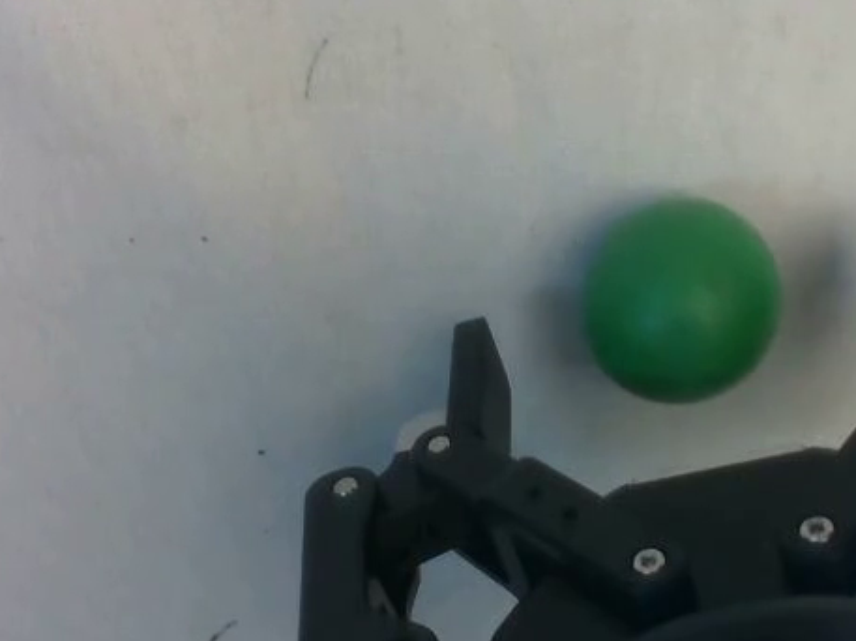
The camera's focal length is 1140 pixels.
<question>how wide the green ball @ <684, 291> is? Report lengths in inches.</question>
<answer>1.5in</answer>
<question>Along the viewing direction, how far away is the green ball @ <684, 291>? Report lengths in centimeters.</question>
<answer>21.9cm</answer>
